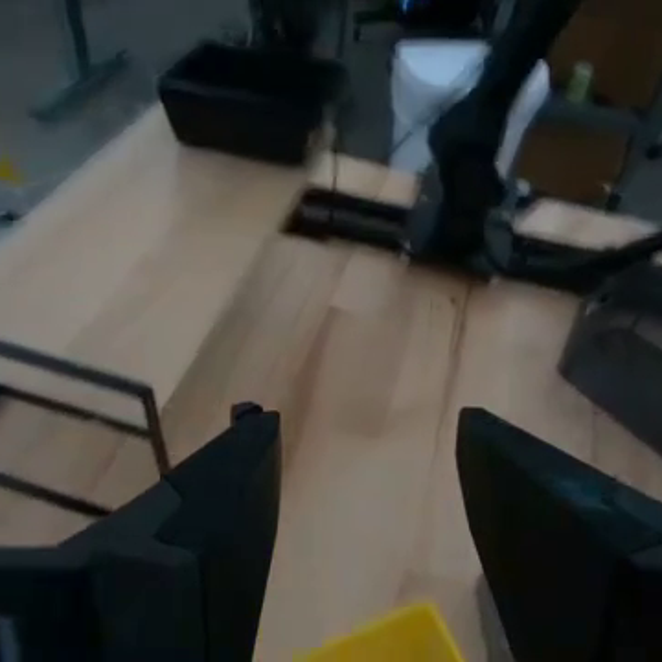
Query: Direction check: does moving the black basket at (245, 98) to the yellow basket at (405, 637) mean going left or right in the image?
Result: Right.
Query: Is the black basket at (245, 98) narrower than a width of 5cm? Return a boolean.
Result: False
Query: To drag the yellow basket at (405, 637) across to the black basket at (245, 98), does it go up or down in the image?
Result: Up.
